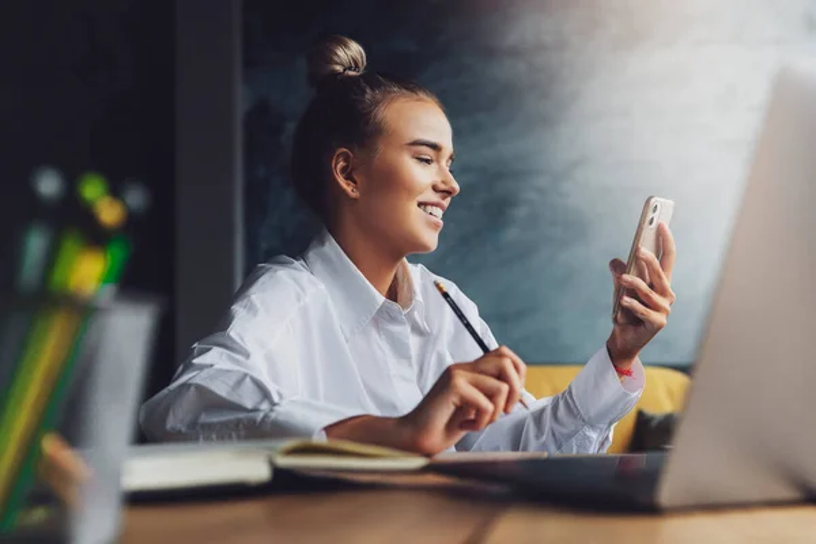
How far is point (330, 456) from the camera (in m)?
0.57
